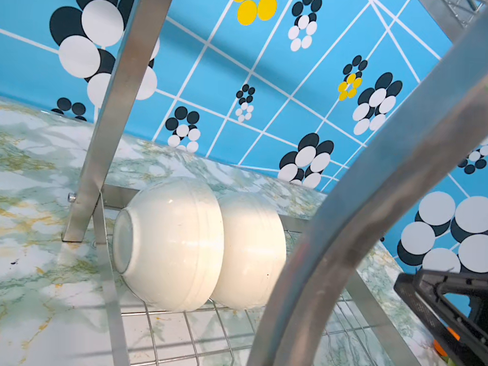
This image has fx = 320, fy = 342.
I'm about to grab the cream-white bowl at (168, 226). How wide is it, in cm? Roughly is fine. 10cm.
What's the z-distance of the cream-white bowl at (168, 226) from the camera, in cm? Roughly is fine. 25cm.
